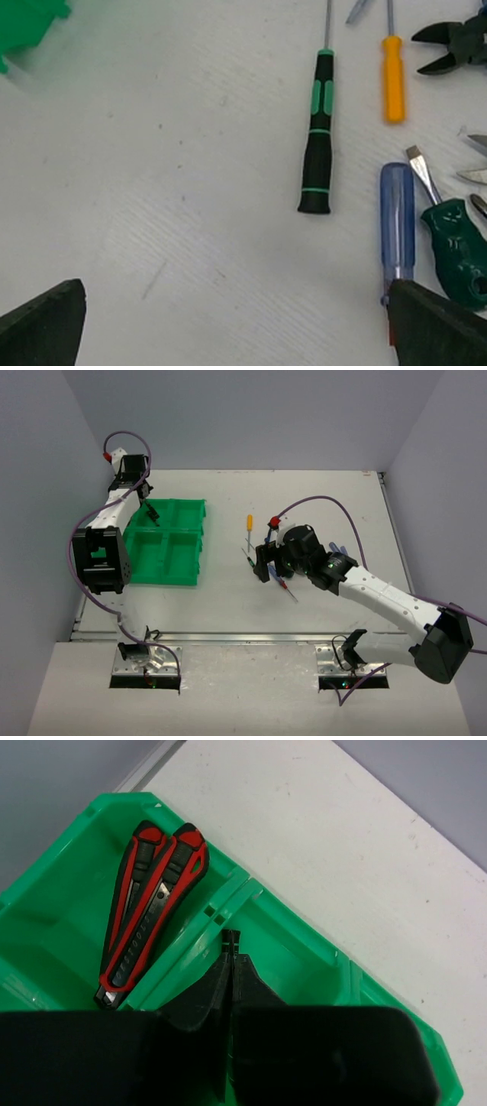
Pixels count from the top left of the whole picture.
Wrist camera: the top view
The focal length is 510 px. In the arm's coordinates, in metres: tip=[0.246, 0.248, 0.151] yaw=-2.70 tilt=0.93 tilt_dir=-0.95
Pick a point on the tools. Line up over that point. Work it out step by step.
Tools: pixel (453, 256)
Where the gripper would land: (299, 270)
Offset right in the picture ~ 0.083 m
Offset up in the picture ~ 0.008 m
Picture right, in the arm's axes = (cos(yaw), sin(yaw)) = (cos(-2.70), sin(-2.70)) = (-0.904, -0.427)
Picture up, in the arm's axes = (-sin(yaw), cos(yaw)) = (0.427, -0.904)
Move = offset right * picture right + offset up * picture up = 0.083 * (-0.904, -0.427) + 0.008 * (0.427, -0.904) = (-0.072, -0.043) m
Target = tip + move = (0.246, 0.248) + (-0.072, -0.043) = (0.174, 0.205) m
Distance to move = sqrt((-0.072)**2 + (-0.043)**2) = 0.084 m
Lined up before the move (within 0.02 m)? 0.084 >= 0.02, so no
